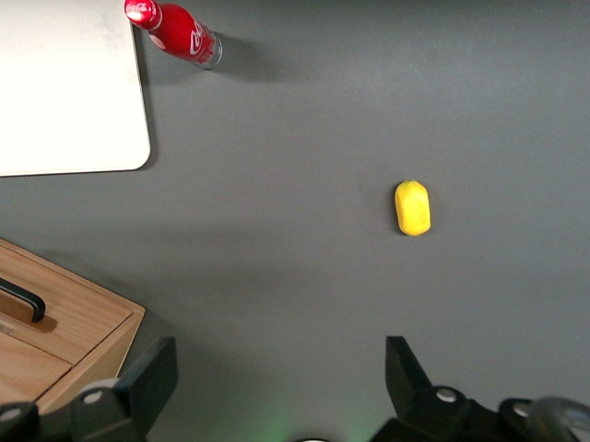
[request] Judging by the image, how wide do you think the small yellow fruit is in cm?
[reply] 4.4
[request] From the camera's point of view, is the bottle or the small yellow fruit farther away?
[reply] small yellow fruit
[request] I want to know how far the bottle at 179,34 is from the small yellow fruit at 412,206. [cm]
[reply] 35.9
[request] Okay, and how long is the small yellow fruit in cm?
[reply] 8.0
